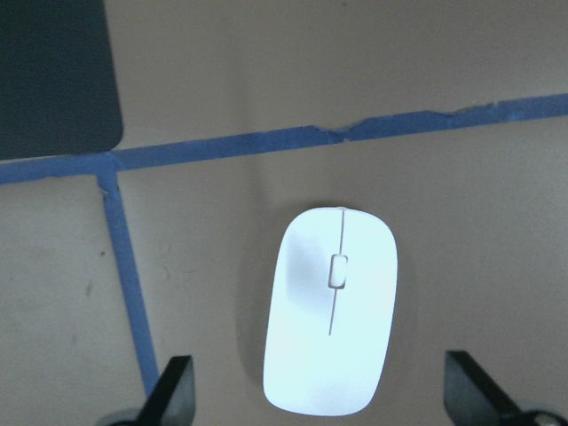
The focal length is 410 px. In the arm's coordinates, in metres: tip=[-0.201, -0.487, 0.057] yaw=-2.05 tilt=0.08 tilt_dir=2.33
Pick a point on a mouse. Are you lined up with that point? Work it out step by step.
Mouse: at (330, 310)
Spot straight below the gripper: (312, 318)
Error right in the picture ≈ 0.008 m
Error up in the picture ≈ 0.005 m
Picture right, in the arm's axes = (cos(yaw), sin(yaw)) = (cos(-2.05), sin(-2.05)) = (-0.461, -0.887)
Picture up, in the arm's axes = (-sin(yaw), cos(yaw)) = (0.887, -0.461)
Move = error right × picture right + error up × picture up = 0.008 × (-0.461, -0.887) + 0.005 × (0.887, -0.461) = (0.001, -0.009) m
New position = tip + move = (-0.201, -0.487) + (0.001, -0.009) = (-0.200, -0.496) m
Distance to move = √(0.001² + (-0.009)²) = 0.009 m
Lined up (within 0.02 m)? 0.009 < 0.02, so yes
